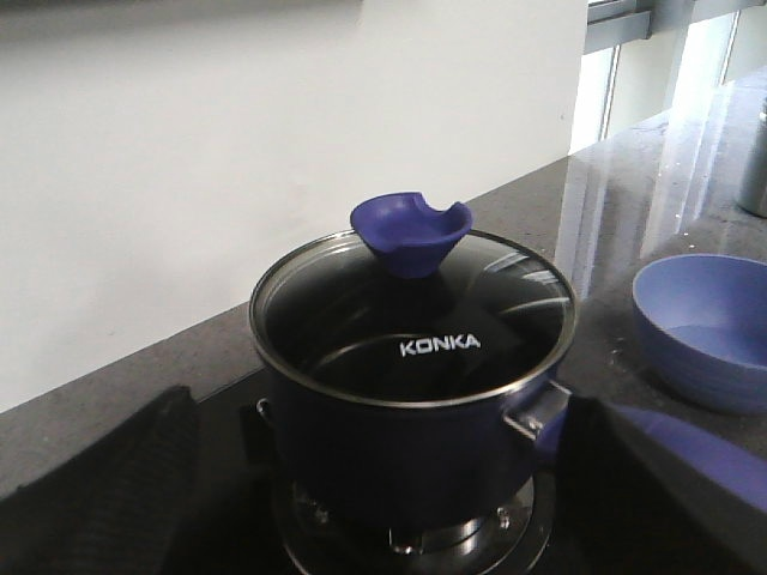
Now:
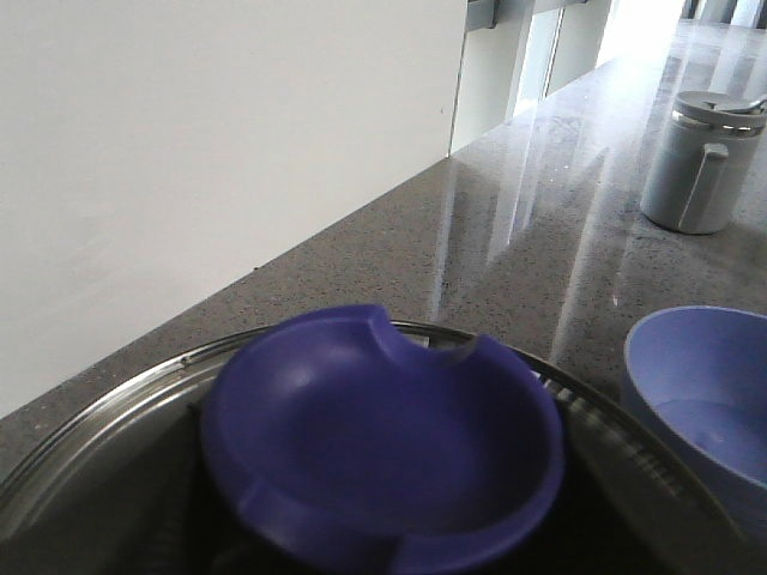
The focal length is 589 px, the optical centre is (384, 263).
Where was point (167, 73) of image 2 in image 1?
[350, 99]
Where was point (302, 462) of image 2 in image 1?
[380, 231]
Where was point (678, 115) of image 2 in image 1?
[762, 116]
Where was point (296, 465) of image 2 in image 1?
[378, 230]
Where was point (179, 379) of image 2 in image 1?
[345, 238]
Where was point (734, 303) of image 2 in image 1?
out of view
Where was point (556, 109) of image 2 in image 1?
[689, 114]
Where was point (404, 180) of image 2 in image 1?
[525, 173]
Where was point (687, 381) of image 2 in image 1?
[704, 313]
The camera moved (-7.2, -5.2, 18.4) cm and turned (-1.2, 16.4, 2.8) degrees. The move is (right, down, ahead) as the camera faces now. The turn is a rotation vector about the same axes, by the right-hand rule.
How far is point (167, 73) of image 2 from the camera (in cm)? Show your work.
Same point in image 1: (350, 99)
Lens distortion: small
Without the rotation = (350, 99) rotated by (1.2, -16.4, -2.8) degrees = (163, 81)
Shift in y = 81 - 73 = 8 px, too small to triangulate
Depth ≈ 34.4 cm
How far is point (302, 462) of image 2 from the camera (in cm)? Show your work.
Same point in image 1: (380, 231)
Lens distortion: small
Without the rotation = (380, 231) rotated by (1.2, -16.4, -2.8) degrees = (204, 221)
Shift in y = 221 - 462 = -241 px
Pixels from centre = 221 - 263 = -42 px
Depth = (focal length × move down - pixels from centre × move ahead) / shift = (589 × (-5.2) - (-42) × 18.4) / (-241) = (-3062.8 - (-772.8)) / (-241) = -2290 / (-241) = 9.5 cm
